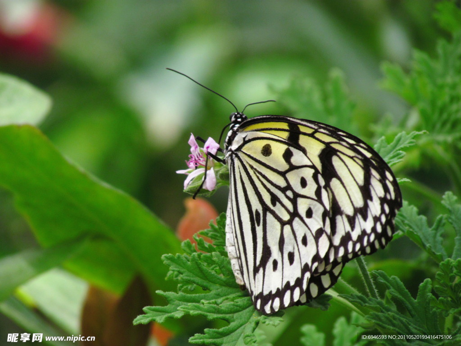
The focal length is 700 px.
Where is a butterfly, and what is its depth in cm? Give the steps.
Pixel: (301, 205)
Opposite edges: (286, 307), (314, 122)
Apparent size = sqrt((314 - 286)^2 + (307 - 122)^2) = 187 px
Actual size ≈ 7.0 cm
Depth = focal length * actual size / apparent size = 700 * 7.0 / 187 = 26.2 cm
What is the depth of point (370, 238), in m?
0.247
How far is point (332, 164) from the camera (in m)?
0.264
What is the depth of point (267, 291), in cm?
25.0
